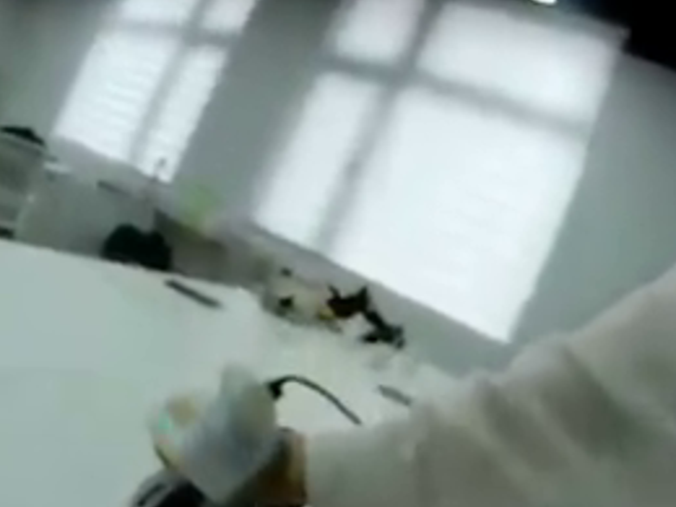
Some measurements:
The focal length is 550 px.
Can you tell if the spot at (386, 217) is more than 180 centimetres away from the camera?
Yes
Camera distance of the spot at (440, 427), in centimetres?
About 31.4 centimetres
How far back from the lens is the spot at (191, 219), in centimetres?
About 314.5 centimetres
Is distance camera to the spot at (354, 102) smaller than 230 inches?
Yes
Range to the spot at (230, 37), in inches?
About 135.2 inches
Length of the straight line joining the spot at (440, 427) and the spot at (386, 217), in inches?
About 100.0 inches
